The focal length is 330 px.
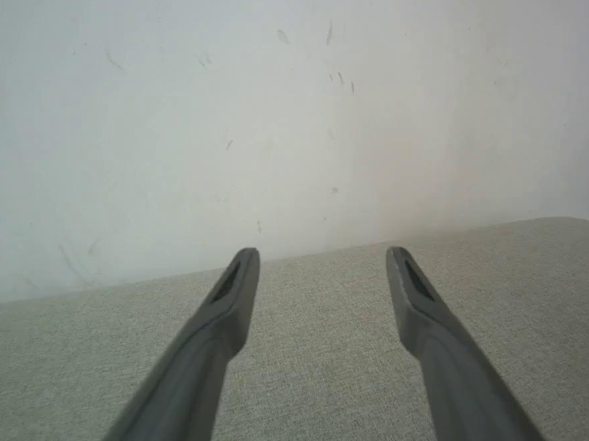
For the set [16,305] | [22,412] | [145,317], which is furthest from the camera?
[16,305]

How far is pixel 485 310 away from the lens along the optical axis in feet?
0.863

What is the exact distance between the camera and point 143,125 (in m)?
0.423

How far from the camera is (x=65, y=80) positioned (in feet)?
1.269

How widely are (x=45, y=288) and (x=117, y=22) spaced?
0.369 m

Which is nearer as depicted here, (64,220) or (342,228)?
(64,220)

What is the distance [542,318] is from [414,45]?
0.386m

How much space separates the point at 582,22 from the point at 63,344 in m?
0.822

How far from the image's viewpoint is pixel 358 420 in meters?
0.186

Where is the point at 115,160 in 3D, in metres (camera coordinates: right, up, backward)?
(-0.225, 0.077, -0.436)

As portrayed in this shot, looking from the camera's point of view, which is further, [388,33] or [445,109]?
[445,109]

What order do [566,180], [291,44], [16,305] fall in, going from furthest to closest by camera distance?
[566,180]
[291,44]
[16,305]

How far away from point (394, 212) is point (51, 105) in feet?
1.622

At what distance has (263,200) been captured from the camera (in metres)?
0.497

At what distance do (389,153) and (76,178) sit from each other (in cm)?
43.2

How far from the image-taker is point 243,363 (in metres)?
0.236

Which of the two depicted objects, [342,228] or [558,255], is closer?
[558,255]

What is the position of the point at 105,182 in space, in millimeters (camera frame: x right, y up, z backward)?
(-242, 50, -445)

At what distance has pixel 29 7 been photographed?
1.150ft

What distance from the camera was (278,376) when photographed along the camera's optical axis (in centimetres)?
22.2

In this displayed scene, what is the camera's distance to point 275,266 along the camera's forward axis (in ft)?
1.212

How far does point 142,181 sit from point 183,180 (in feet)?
0.165

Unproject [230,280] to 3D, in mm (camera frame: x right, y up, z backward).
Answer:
(-17, -16, -92)
